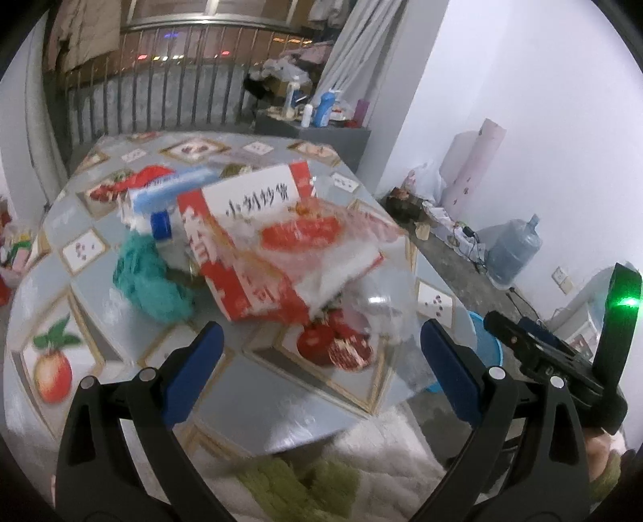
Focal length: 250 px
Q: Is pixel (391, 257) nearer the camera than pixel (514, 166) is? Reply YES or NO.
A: YES
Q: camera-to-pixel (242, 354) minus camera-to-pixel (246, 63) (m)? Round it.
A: -1.5 metres
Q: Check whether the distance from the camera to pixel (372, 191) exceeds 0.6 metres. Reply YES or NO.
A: YES
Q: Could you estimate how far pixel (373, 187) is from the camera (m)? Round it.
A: 1.5 metres
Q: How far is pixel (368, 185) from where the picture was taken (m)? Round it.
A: 1.5 metres
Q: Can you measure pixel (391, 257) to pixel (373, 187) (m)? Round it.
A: 1.3 metres
